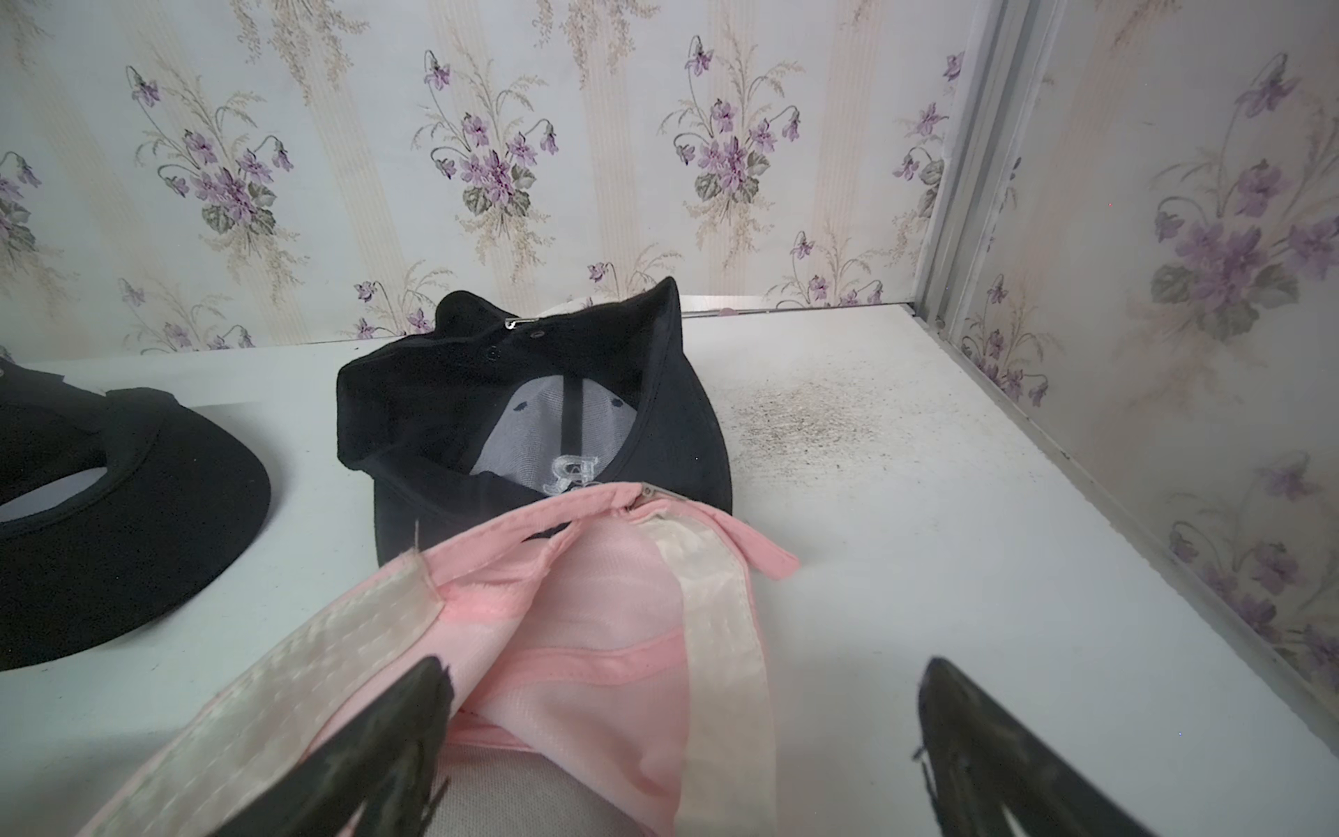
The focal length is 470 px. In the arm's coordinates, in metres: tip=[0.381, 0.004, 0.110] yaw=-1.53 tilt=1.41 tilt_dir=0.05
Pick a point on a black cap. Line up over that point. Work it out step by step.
Black cap: pixel (499, 411)
Where the gripper would land: (687, 816)
Error right in the picture ~ -0.123 m
Error up in the picture ~ 0.211 m
Picture right, in the arm's axes = (cos(yaw), sin(yaw)) = (cos(-1.53), sin(-1.53)) = (0.041, -0.999)
Picture up, in the arm's axes = (-sin(yaw), cos(yaw)) = (0.999, 0.041)
Move = error right * picture right + error up * picture up = -0.123 * (0.041, -0.999) + 0.211 * (0.999, 0.041) = (0.206, 0.132) m
Goal = tip + move = (0.381, 0.004) + (0.206, 0.132) = (0.587, 0.136) m
Length of the move = sqrt(0.206**2 + 0.132**2) = 0.245 m
Already lined up (within 0.02 m)? 0.245 >= 0.02, so no
